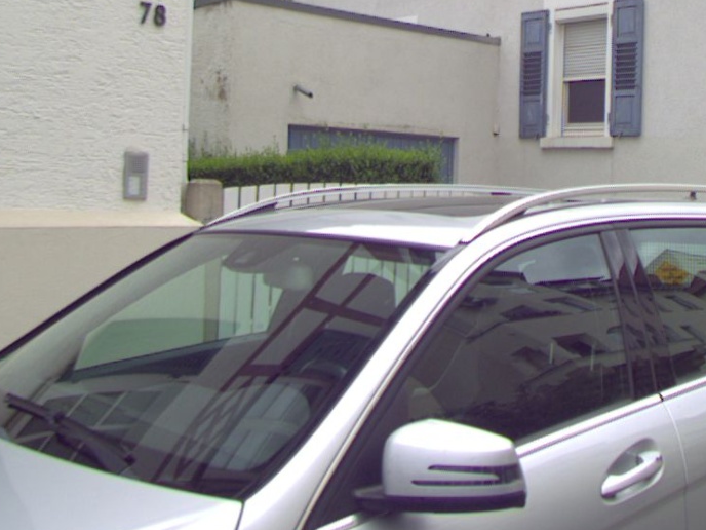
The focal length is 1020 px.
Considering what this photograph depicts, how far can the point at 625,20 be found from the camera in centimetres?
1125

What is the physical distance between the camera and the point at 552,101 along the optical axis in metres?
12.3

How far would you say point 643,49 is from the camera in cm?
1110

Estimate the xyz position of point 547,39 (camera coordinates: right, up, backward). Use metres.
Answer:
(2.41, 2.67, -12.25)

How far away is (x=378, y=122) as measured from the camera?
11.7 m

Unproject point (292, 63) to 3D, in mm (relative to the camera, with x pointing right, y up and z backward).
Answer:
(-633, 2104, -10918)

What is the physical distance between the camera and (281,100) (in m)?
10.8

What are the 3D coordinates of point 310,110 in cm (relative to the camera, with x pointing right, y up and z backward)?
(-46, 163, -1109)

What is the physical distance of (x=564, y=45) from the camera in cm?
1223

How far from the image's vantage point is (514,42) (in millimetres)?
12741

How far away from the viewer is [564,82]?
12.3 metres

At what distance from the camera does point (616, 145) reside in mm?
11519

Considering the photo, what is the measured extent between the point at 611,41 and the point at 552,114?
3.90ft
